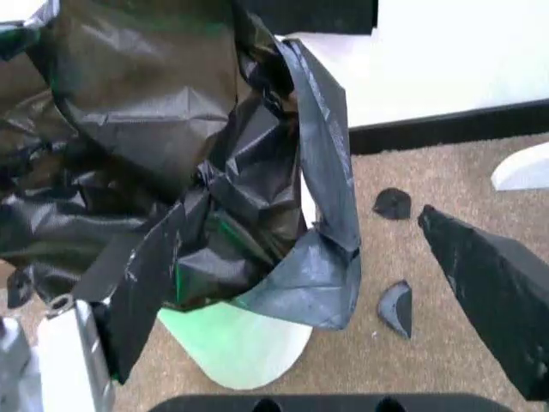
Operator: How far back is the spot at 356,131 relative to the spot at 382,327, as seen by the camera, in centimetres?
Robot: 18.2 cm
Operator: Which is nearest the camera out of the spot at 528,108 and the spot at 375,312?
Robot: the spot at 375,312
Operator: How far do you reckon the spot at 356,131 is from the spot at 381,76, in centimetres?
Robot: 9.2 cm
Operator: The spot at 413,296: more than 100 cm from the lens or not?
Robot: no
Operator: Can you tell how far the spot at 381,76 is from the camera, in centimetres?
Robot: 51.2 cm
